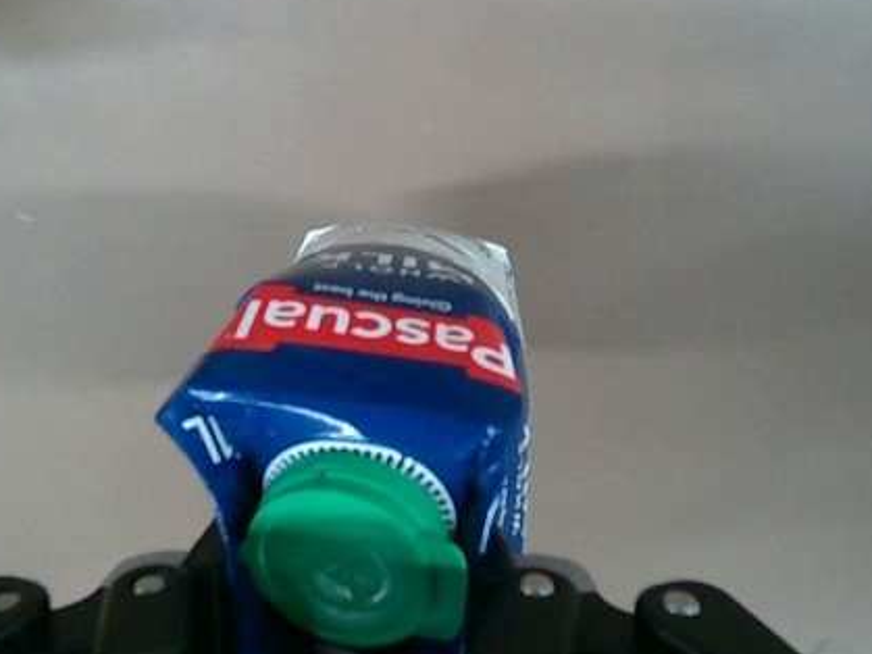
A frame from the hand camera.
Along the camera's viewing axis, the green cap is 0.12 m out.
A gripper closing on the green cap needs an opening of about 0.03 m.
